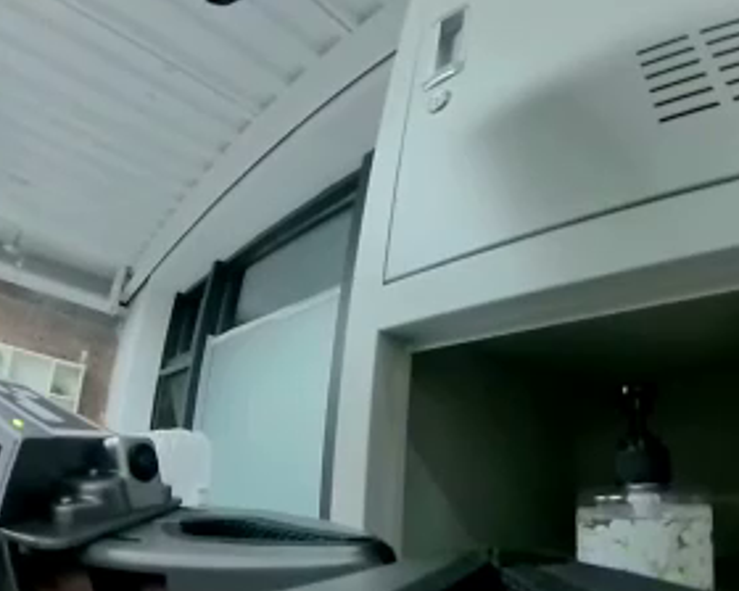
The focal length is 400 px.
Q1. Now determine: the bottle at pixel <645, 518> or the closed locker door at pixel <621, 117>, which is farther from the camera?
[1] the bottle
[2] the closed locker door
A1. [2] the closed locker door

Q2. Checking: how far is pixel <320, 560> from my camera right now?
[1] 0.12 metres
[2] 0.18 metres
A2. [1] 0.12 metres

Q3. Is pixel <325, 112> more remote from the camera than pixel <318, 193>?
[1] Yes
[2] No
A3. [2] No

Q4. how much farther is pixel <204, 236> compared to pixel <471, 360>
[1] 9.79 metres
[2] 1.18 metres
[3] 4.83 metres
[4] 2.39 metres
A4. [4] 2.39 metres

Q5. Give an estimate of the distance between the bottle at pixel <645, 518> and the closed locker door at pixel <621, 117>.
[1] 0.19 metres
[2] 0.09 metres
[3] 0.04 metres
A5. [1] 0.19 metres

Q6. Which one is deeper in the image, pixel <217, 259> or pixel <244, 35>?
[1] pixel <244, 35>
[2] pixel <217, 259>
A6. [2] pixel <217, 259>

